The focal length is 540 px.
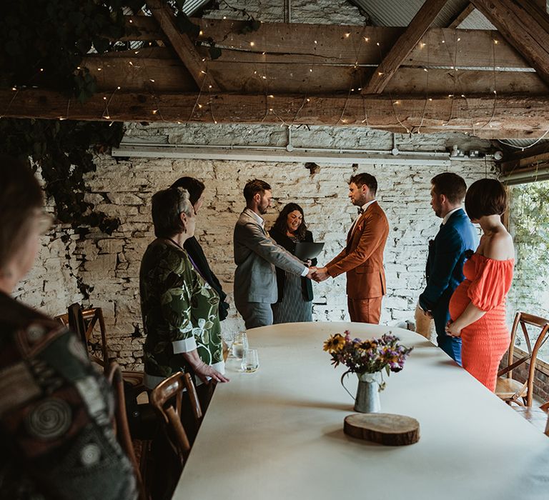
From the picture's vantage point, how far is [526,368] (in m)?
5.43

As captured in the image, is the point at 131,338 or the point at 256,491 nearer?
the point at 256,491

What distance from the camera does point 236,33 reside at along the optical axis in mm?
3893

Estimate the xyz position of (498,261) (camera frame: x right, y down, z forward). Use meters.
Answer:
(1.16, 0.06, 2.81)

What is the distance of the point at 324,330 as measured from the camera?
3566mm

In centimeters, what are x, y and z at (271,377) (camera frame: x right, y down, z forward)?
(-2, 60, 253)

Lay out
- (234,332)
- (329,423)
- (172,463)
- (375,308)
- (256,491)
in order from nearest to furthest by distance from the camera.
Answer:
(256,491) → (329,423) → (172,463) → (375,308) → (234,332)

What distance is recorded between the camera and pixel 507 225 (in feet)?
19.3

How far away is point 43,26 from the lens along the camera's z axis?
356cm

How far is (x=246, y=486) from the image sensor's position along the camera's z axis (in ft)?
5.00

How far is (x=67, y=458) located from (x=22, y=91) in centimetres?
353

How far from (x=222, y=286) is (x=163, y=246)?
3.36 meters

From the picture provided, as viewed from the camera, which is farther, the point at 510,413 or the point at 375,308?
the point at 375,308

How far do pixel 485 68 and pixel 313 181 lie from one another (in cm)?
201

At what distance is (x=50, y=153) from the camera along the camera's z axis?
5109mm

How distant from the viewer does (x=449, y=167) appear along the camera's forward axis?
19.6ft

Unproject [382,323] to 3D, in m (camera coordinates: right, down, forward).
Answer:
(1.21, 0.83, 6.10)

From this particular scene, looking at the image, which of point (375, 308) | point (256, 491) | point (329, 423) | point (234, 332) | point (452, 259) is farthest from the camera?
point (234, 332)

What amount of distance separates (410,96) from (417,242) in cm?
230

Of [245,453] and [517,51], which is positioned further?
[517,51]

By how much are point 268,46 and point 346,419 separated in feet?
9.61

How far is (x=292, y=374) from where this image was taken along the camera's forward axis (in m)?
2.57

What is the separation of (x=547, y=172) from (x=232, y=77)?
3.11m
